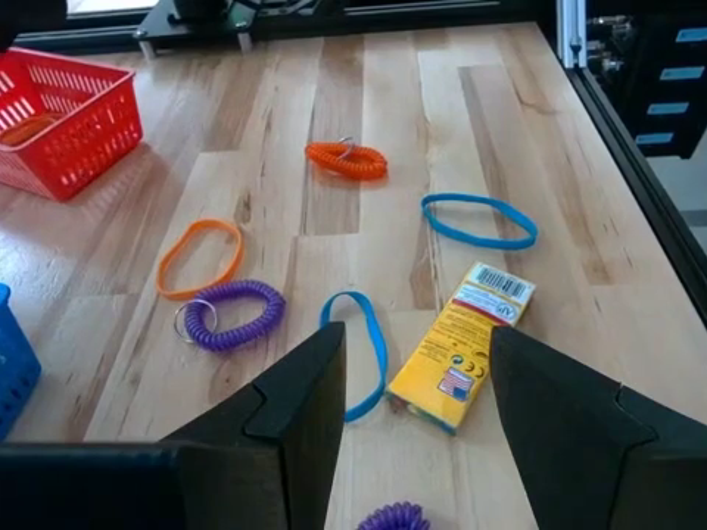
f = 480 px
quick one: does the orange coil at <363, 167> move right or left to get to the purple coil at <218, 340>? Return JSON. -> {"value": "left"}
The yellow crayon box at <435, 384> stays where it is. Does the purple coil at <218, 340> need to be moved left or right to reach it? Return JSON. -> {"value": "right"}
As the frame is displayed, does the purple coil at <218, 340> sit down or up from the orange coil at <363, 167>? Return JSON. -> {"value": "down"}
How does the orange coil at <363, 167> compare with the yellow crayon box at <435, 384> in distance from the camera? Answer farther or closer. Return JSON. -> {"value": "farther"}
